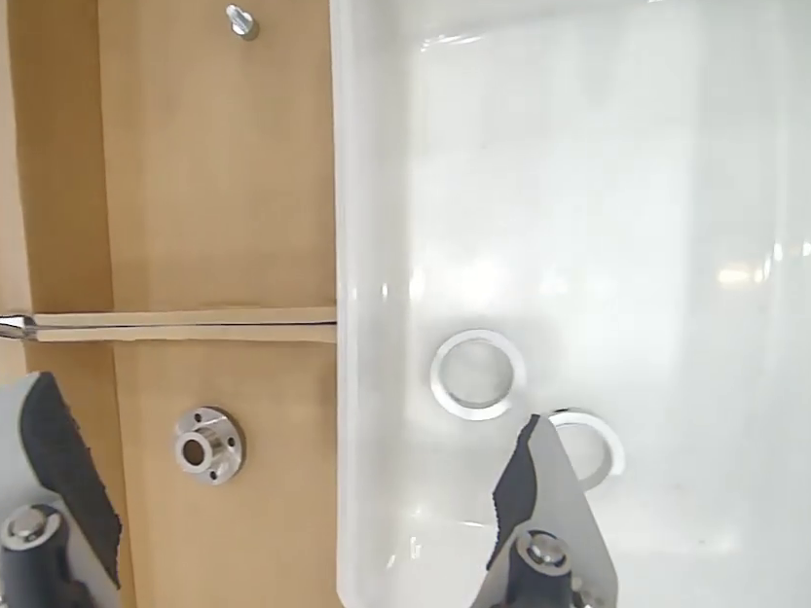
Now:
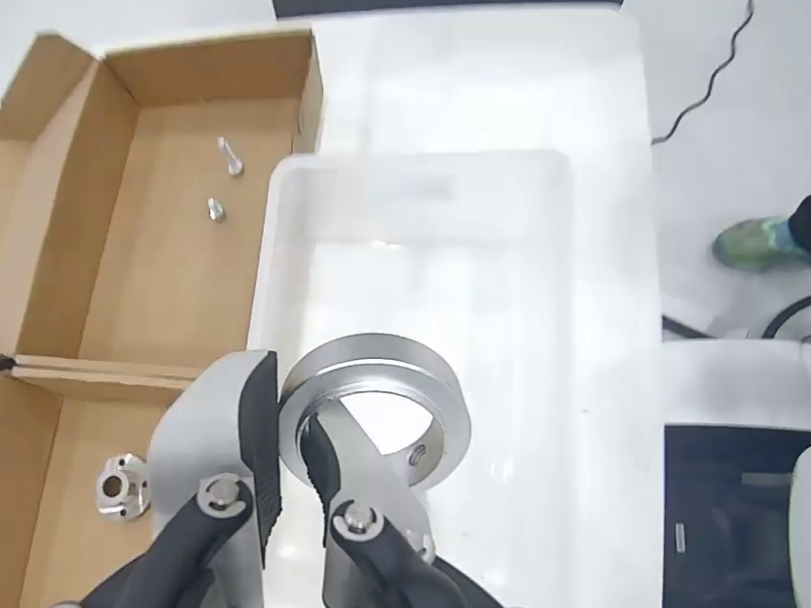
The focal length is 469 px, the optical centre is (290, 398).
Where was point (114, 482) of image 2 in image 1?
[193, 447]
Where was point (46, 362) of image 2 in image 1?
[71, 320]
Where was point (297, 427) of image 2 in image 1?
moved
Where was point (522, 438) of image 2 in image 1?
[780, 340]
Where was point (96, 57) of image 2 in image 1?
out of view
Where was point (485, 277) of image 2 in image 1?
[721, 60]
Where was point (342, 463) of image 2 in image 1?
moved
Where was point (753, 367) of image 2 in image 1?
out of view
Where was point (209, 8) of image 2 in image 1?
out of view
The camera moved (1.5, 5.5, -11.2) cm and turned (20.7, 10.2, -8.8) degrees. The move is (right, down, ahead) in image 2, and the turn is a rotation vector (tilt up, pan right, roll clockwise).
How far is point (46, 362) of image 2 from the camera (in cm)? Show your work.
In image 1: (71, 320)
Lens distortion: small
Without the rotation = (71, 320) rotated by (-20.7, -10.2, 8.8) degrees = (-36, 449)
Disparity in y = 449 - 362 = 87 px
Pixels from centre = 449 - 398 = 51 px
Depth = (focal length · move down - pixels from centre · move ahead) / disparity = (469 · 5.5 - 51 · (-11.2)) / 87 = (2579.5 - (-571.2)) / 87 = 3150.7 / 87 = 36.2 cm
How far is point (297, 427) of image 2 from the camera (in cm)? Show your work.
In image 1: it moved, so can't triangulate
Depth by eye ≈ 12.4 cm
